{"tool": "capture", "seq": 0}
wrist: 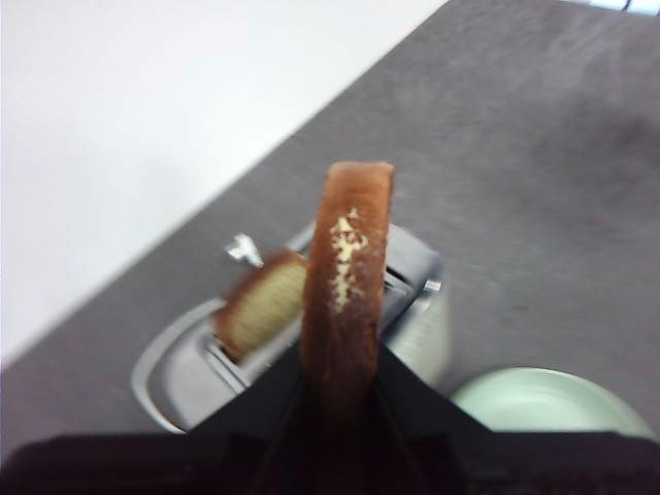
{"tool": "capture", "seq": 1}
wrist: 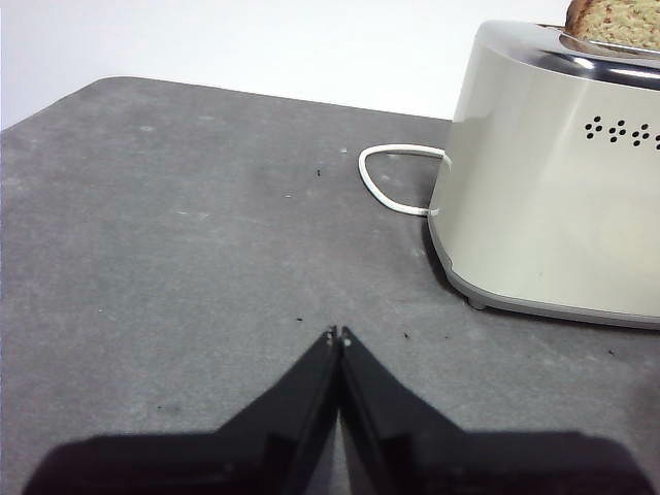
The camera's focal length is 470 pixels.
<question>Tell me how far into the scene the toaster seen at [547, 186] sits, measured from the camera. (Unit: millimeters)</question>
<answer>Roughly 275 millimeters from the viewpoint.</answer>
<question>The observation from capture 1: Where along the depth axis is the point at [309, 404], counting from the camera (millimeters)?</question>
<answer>Roughly 87 millimeters from the viewpoint.</answer>
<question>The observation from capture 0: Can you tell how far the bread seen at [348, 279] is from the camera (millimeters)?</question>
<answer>It's 90 millimeters away.</answer>
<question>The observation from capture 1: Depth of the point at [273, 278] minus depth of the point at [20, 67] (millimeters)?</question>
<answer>My estimate is -355 millimeters.</answer>
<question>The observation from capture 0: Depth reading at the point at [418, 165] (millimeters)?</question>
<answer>Around 737 millimeters.</answer>
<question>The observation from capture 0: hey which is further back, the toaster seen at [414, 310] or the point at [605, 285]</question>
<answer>The point at [605, 285] is the farther one.</answer>
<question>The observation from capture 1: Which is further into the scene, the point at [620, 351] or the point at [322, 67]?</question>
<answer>Farther: the point at [322, 67]</answer>
